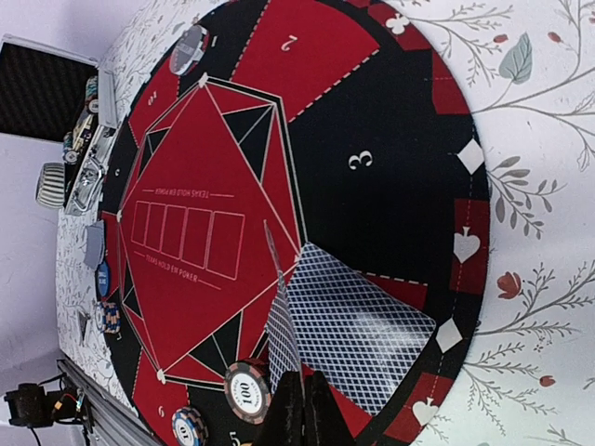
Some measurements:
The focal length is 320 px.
Operator: What is the distance between the camera and the point at (436, 165)?
Robot: Approx. 5.5 inches.
Operator: What is the distance between the camera and the point at (460, 206)?
Robot: Approx. 5.2 inches.
Operator: What is the distance between the camera and the point at (191, 135)?
Robot: Approx. 10.6 inches.
